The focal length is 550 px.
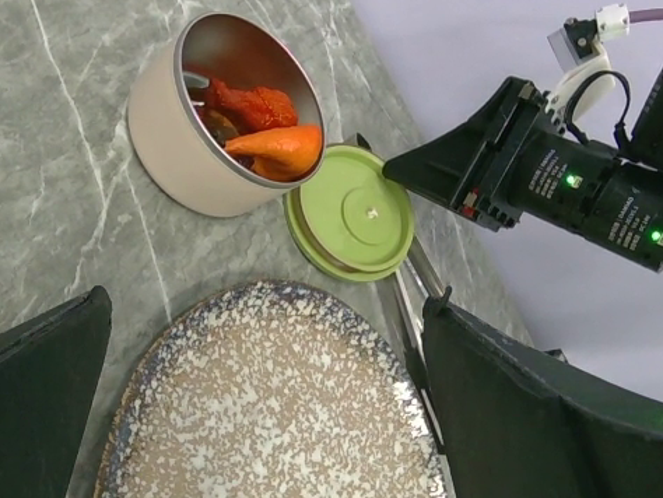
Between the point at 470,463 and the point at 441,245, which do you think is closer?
the point at 470,463

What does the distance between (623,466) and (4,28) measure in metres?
0.337

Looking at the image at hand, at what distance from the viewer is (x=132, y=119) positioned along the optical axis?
1.029 ft

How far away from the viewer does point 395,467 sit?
39.9cm

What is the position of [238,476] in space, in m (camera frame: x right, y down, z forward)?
(-0.052, 0.125, 0.299)

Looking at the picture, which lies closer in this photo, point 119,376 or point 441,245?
point 119,376

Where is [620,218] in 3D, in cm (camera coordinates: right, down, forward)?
(17.5, -1.8, 34.7)

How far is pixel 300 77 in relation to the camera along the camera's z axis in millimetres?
364

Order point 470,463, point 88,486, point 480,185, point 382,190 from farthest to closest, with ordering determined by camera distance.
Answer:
1. point 382,190
2. point 480,185
3. point 88,486
4. point 470,463

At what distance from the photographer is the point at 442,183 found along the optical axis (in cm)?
41.9

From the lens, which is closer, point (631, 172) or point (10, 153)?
point (10, 153)

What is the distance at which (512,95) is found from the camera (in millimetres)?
380

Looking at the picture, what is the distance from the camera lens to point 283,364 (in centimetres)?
35.0

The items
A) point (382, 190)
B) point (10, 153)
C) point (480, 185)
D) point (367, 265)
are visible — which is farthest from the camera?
point (382, 190)

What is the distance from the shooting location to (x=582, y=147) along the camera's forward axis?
1.215 ft

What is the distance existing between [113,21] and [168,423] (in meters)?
0.253

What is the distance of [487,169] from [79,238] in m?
0.270

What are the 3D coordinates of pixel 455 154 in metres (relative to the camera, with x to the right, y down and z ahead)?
(0.091, -0.070, 0.414)

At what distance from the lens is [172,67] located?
0.927ft

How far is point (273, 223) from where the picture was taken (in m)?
0.397

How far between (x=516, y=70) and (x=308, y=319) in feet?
1.294

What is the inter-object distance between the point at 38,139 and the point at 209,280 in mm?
126

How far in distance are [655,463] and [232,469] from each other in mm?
274
